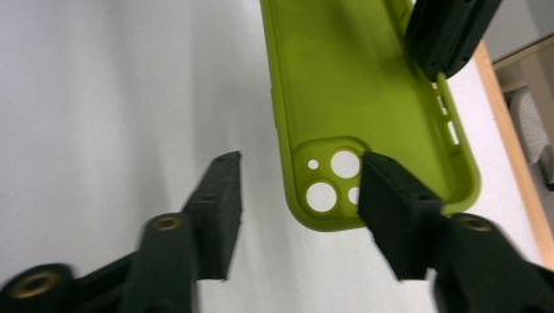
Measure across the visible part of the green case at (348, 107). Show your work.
Physical span ~ 7.8 cm
Edge pixels: (275, 119), (448, 93)
Apparent span = sqrt((448 - 275)**2 + (119 - 93)**2) = 175 px
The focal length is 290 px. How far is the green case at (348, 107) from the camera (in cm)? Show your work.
Depth = focal length * physical span / apparent span = 290 * 7.8 / 175 = 12.9 cm
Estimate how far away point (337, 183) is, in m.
0.124
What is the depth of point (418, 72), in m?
0.139
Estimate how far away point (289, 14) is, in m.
0.154
